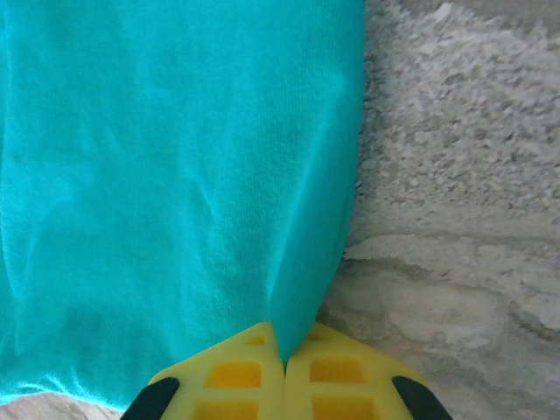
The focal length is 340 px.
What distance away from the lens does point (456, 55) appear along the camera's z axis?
2.62 inches

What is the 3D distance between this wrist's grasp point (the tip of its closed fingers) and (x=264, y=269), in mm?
20

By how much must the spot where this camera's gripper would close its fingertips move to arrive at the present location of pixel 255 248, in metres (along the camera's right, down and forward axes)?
(-0.008, -0.025, 0.002)

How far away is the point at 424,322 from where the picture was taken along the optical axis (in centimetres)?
8.0

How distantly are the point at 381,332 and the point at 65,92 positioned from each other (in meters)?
0.135

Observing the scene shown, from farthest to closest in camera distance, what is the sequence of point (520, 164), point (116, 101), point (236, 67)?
1. point (116, 101)
2. point (236, 67)
3. point (520, 164)

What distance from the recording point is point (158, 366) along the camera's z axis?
121mm

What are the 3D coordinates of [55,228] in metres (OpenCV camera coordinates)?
(-0.093, 0.008, 0.140)

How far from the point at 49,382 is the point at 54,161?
94mm

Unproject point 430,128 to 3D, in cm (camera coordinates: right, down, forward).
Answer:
(3.1, -1.7, 7.1)

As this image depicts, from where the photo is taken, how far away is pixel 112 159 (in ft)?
0.393

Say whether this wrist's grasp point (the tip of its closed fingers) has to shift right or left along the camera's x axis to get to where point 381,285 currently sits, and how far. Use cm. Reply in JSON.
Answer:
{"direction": "right", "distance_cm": 2.3}

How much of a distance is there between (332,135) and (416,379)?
0.171 feet

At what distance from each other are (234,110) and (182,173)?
0.028 meters

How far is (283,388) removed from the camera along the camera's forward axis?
0.060m

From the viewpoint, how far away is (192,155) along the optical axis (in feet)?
0.338

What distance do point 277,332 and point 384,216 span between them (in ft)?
0.122

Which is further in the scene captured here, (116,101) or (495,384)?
(116,101)

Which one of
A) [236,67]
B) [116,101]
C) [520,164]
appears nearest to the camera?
[520,164]

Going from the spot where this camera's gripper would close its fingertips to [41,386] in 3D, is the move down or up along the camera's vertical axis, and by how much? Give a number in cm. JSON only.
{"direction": "down", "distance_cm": 4.2}

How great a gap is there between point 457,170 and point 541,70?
2.2 centimetres

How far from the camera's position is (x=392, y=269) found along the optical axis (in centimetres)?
8.1

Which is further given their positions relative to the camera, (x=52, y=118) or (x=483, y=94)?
(x=52, y=118)

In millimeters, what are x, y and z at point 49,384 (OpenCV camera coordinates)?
(-99, 74, 145)

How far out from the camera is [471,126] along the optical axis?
6.8 cm

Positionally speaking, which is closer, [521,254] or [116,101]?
[521,254]

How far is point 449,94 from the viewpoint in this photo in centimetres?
6.8
